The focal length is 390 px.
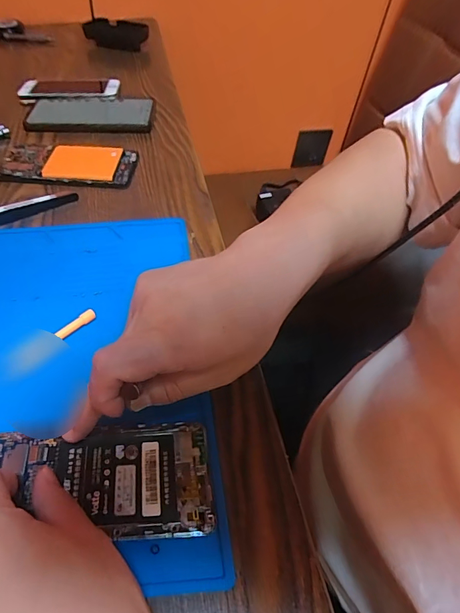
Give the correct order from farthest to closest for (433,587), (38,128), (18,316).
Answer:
(38,128)
(18,316)
(433,587)

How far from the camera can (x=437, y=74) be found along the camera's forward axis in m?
0.930

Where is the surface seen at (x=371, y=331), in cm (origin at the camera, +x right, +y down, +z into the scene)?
(21.6, 5.1, 66.9)

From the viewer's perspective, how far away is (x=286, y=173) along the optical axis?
1.132 metres

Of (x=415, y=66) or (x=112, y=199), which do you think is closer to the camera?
(x=112, y=199)

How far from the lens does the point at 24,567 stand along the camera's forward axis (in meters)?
0.122

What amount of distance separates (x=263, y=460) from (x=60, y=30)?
0.844m

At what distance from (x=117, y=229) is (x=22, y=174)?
0.146 meters

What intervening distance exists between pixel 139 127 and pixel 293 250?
0.349 meters

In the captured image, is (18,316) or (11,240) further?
(11,240)

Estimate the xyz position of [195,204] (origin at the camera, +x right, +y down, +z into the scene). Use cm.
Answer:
(-4.0, -9.8, 42.6)

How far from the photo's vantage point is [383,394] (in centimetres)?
34.0

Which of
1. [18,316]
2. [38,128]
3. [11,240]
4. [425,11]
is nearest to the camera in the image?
[18,316]

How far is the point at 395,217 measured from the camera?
0.368 meters

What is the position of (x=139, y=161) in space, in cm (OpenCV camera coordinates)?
(-11.1, -16.0, 47.9)

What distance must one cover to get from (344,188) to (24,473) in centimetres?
30.7

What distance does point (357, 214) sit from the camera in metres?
0.340

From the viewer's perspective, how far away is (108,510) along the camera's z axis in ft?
0.668

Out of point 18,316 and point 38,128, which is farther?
point 38,128

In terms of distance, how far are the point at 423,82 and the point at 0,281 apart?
3.043 feet

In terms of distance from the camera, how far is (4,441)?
0.729 feet

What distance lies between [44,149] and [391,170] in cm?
37.2

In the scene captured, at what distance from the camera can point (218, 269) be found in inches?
9.93
